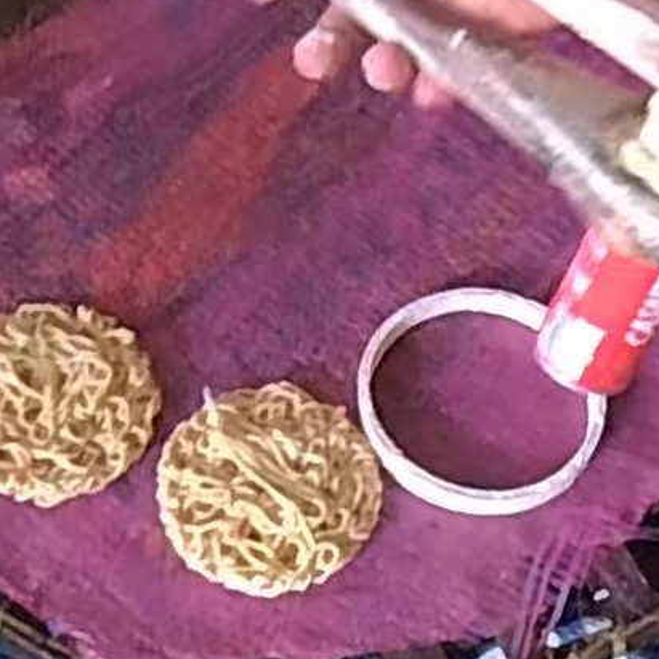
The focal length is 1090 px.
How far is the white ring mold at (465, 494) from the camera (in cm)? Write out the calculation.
Edges: (355, 402), (608, 402)
True size ~ 9.0 cm
Apparent size = 608 - 355 = 253 px
Distance from the camera = focal length * true size / apparent size = 1090 * 9.0 / 253 = 38.8 cm
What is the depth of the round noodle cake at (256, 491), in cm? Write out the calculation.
Edges: (155, 491), (383, 491)
True size ~ 7.7 cm
Apparent size = 383 - 155 = 228 px
Distance from the camera = focal length * true size / apparent size = 1090 * 7.7 / 228 = 36.8 cm
